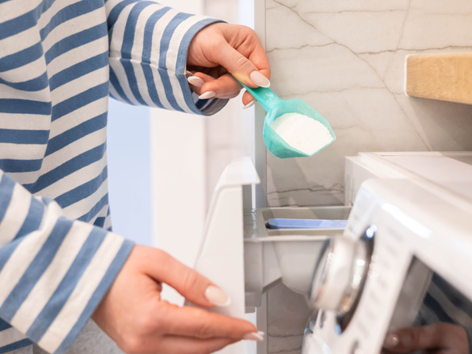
Query: Which lies at a shorter distance from the camera: the teal plastic scoop at (277, 111) or the round dial at (342, 272)? Answer in a sentence.
Result: The round dial is closer.
Query: camera to the point at (144, 300) distance pls
I need it in cm. A rough figure will do. Tell me briefly.
Result: 46 cm from the camera.
Query: Is the camera closer to the point at (122, 246) than to the point at (415, 15)? Return a boolean.
Result: true
Query: Say the depth of the point at (316, 196). I need it in cm. A rough figure will do. Tell me briefly.
Result: Depth: 80 cm.
